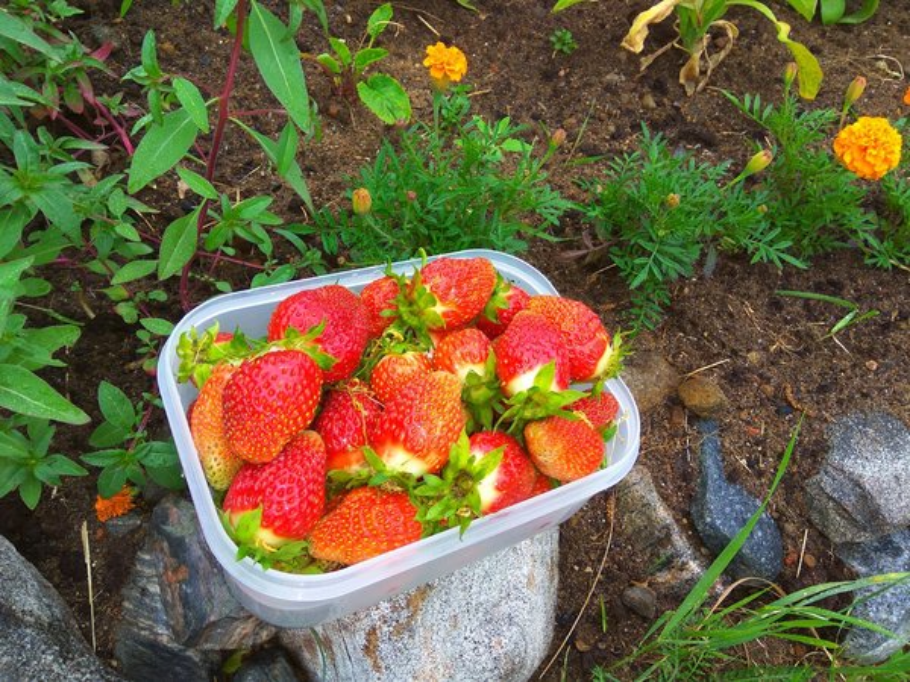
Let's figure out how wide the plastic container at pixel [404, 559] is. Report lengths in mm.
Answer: About 176 mm, judging by the image.
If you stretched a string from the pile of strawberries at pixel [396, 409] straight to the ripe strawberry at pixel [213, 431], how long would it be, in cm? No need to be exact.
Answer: It's about 7 cm.
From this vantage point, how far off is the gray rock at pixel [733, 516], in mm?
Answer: About 657 mm from the camera.
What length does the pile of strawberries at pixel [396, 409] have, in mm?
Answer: Roughly 174 mm.
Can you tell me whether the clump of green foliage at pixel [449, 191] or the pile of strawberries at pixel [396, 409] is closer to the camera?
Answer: The pile of strawberries is closer.
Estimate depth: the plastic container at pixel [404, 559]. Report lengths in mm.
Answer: The camera is 514 mm from the plastic container at pixel [404, 559].
